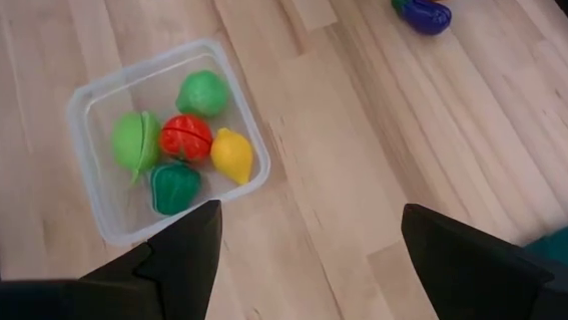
Question: I need the actual distance from the tupperware at column 122, row 204 to the surface at column 422, row 0, not the on-screen one. (in metres)
Answer: about 0.417 metres

Question: I wonder if the surface at column 271, row 315 is further away from the camera than the surface at column 448, row 92.
Answer: no

Question: What's the range from the camera to the tupperware at column 122, row 204 in metres?
Answer: about 0.366 metres

Question: More than 0.9 metres between the camera and the surface at column 24, row 21?
Answer: no

